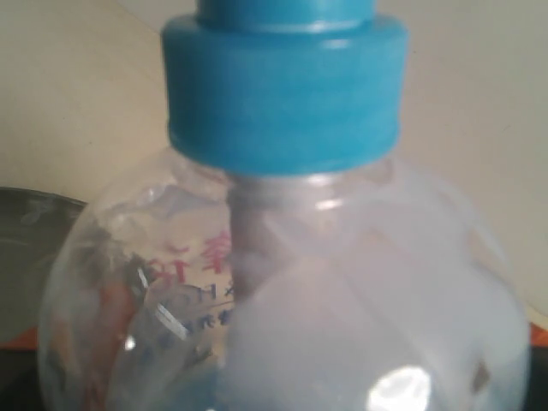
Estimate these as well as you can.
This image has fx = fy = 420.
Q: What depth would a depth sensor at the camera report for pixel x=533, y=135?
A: 33.1 centimetres.
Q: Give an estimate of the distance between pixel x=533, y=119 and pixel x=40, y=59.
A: 50.9 centimetres.
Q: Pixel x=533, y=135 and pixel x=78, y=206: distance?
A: 34.7 centimetres.
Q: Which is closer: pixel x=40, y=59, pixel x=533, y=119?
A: Pixel x=533, y=119.
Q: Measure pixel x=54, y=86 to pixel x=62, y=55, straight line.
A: 8.2 centimetres.
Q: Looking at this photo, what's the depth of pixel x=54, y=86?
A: 45.9 centimetres.
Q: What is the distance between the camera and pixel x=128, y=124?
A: 44.2 centimetres.
